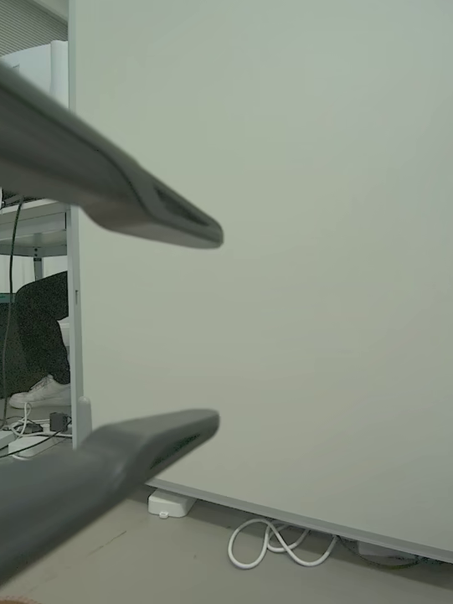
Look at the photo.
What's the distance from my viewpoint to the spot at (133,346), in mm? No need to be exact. 932
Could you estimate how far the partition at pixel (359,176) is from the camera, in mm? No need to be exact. 684
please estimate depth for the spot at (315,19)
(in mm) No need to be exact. 711
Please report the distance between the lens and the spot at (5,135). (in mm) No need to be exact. 60
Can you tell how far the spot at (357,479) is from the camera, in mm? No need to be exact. 691
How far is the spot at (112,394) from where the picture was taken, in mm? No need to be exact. 972
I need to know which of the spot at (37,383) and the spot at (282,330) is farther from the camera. spot at (37,383)
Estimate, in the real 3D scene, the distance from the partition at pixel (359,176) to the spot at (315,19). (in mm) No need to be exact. 280
